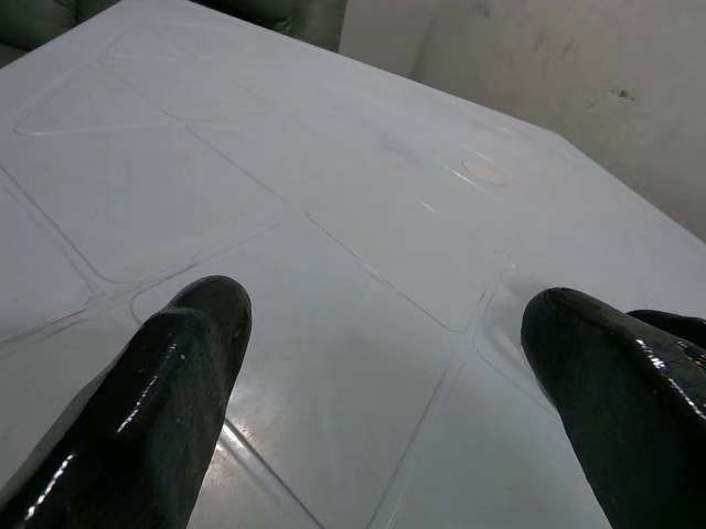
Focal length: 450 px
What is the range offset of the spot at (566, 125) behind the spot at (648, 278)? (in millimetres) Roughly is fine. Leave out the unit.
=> 607
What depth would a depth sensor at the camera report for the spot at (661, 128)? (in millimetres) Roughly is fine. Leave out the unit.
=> 842
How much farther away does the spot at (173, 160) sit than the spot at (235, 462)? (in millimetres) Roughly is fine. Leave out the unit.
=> 122
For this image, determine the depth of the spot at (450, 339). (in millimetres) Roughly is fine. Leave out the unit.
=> 203
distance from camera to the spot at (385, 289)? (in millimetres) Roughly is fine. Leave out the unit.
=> 216
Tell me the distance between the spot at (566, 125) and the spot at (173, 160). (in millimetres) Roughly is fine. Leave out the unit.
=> 961
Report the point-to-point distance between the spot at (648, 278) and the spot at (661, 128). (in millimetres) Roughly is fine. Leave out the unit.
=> 630
